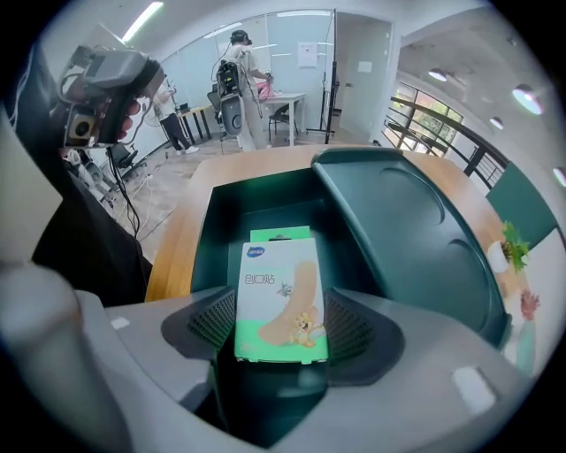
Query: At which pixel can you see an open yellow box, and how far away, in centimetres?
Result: Open yellow box not found.
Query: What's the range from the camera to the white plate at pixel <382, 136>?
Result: White plate not visible.
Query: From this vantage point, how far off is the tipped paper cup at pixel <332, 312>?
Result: Tipped paper cup not found.
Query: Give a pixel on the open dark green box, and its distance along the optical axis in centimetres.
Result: <265, 212>, 17.9 centimetres
